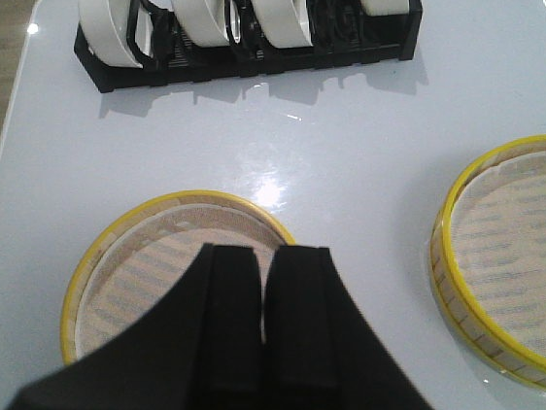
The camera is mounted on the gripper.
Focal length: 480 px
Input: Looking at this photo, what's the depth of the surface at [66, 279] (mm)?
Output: roughly 508 millimeters
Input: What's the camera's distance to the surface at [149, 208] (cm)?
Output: roughly 46.8 centimeters
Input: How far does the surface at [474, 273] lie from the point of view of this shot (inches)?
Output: roughly 17.0 inches
